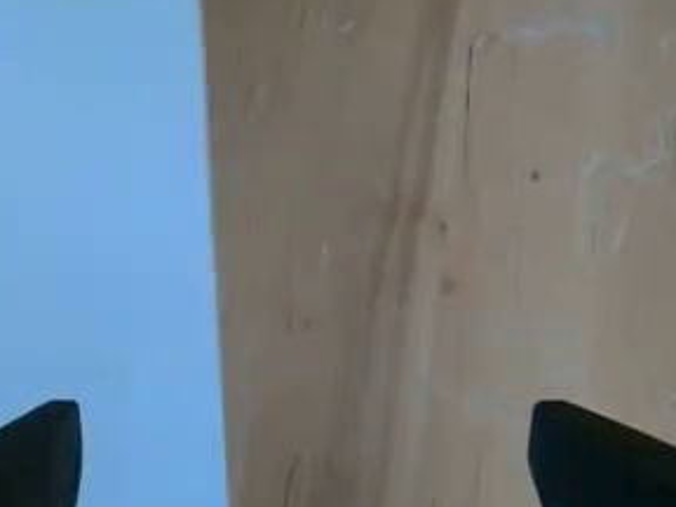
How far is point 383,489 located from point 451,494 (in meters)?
0.018

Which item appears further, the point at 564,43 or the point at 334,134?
the point at 564,43

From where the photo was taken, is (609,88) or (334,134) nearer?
(334,134)

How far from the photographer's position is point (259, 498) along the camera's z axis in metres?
0.183

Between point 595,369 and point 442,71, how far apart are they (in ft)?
0.301

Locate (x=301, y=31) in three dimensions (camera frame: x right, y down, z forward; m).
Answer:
(-0.011, -0.061, 0.219)

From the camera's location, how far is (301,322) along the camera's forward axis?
0.197m

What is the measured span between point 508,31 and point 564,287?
7.6cm

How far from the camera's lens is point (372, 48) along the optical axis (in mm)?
221

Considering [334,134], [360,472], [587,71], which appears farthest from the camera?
[587,71]

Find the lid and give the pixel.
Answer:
[80, 249]

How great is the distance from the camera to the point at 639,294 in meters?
0.219

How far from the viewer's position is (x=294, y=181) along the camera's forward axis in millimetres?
206

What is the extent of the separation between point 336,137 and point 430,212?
0.107 feet

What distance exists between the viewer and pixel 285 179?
0.676ft

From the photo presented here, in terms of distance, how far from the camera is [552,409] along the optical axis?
0.107 m

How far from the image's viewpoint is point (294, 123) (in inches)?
8.30

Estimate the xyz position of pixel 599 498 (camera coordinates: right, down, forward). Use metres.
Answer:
(0.031, 0.029, 0.092)
